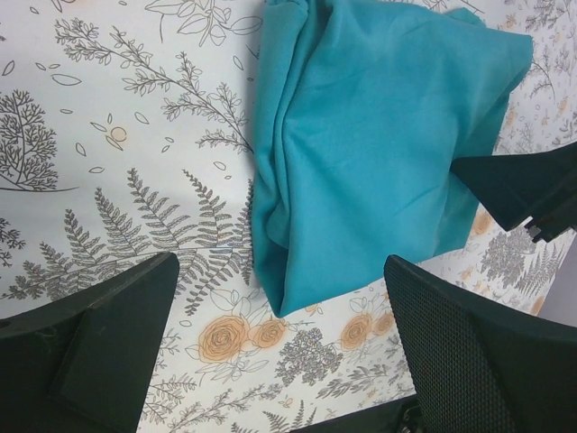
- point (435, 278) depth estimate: 11.6 cm
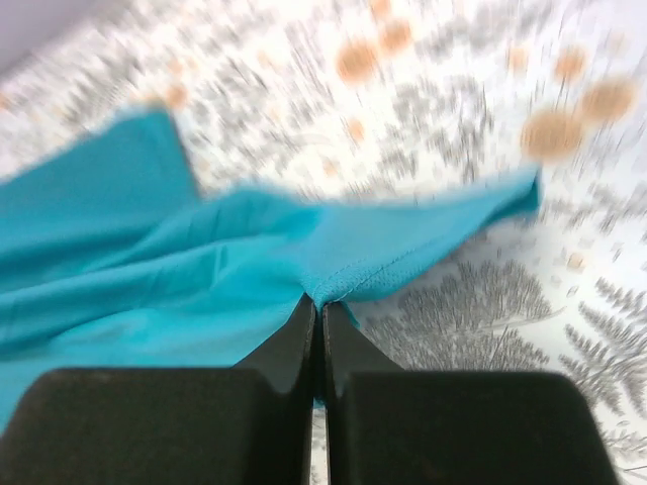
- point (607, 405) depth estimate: 25.8 cm
